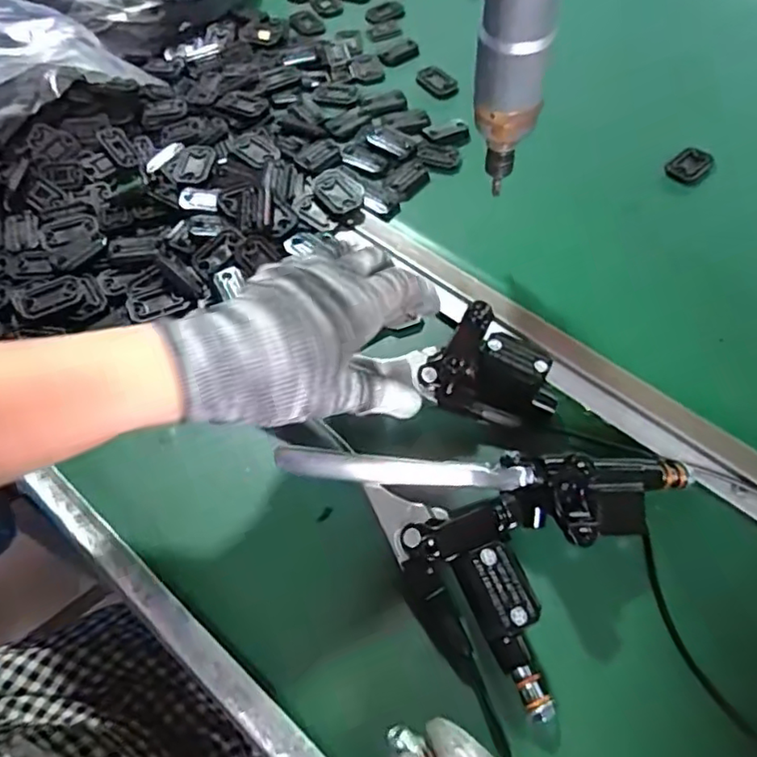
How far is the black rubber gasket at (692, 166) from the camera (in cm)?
52.5
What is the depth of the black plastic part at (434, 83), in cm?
58.5
